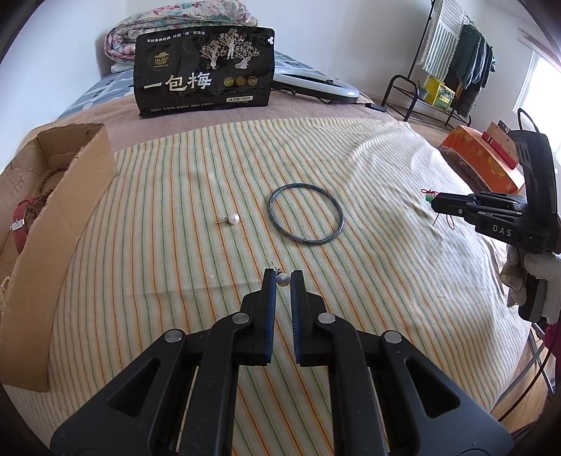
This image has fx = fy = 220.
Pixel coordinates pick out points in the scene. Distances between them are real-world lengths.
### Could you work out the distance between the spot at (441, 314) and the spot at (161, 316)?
They're about 23 cm apart.

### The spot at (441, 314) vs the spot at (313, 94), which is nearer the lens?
The spot at (441, 314) is in front.

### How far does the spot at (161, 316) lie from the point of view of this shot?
The camera is 12 cm from the spot at (161, 316).

